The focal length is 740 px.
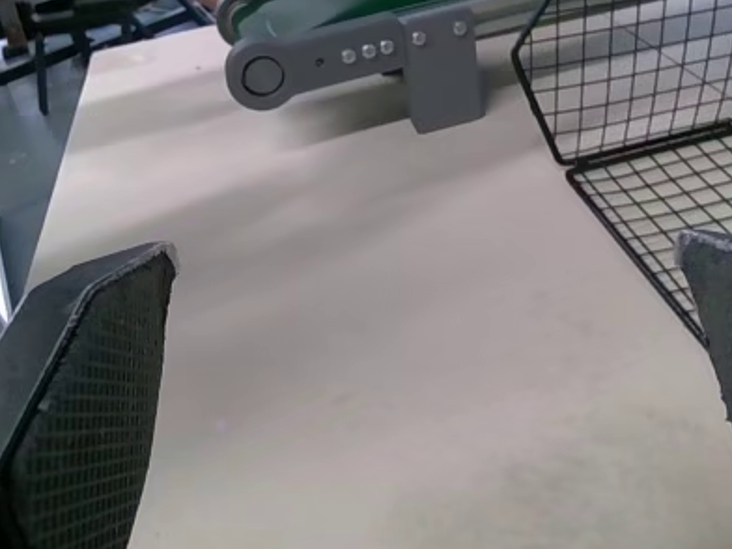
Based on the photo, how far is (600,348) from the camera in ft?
0.919

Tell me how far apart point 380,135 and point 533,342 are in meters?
0.203

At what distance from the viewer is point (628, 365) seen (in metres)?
0.271

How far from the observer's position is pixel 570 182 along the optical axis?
14.54 inches

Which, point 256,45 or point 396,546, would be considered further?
point 256,45

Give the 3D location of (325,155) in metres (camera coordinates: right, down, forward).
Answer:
(-0.024, -0.072, 0.443)

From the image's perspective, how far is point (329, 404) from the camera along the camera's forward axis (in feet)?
0.929

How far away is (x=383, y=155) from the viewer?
0.429 meters

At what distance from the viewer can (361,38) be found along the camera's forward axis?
418 millimetres

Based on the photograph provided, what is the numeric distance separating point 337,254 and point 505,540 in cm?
17.0

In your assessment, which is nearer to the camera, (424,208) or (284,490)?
(284,490)

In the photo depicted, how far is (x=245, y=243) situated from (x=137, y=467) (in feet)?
1.003

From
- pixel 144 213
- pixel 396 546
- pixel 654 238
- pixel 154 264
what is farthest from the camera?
pixel 144 213

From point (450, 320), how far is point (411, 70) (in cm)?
18.4

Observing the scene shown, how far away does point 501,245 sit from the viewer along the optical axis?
13.44 inches

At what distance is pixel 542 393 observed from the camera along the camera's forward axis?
10.57 inches

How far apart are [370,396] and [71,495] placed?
219 millimetres

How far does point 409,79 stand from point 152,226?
0.172 metres

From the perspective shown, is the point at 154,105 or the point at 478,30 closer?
the point at 478,30

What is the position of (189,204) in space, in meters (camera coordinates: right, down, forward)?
(-0.103, -0.041, 0.429)

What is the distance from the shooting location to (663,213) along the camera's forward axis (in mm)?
336

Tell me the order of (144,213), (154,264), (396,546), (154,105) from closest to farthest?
1. (154,264)
2. (396,546)
3. (144,213)
4. (154,105)

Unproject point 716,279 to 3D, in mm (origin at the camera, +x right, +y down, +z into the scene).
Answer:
(45, 1, 95)
